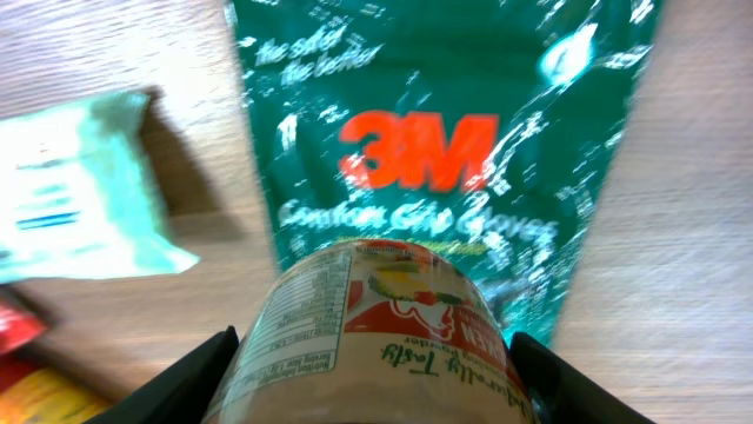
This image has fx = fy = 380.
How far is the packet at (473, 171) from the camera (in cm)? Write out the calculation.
Actual span ~ 14.0 cm
Opposite edges: (259, 171), (606, 171)
Span in pixels = 606 - 259 = 347 px
Depth = focal length * actual span / span in pixels = 380 * 14.0 / 347 = 15.3 cm
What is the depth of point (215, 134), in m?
0.167
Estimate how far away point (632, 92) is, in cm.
13.8
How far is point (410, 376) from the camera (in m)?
0.063
